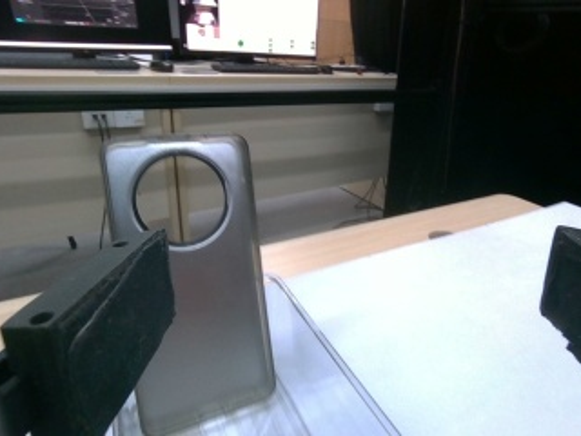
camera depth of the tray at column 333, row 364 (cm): 18
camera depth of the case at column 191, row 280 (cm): 22
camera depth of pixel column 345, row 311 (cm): 33
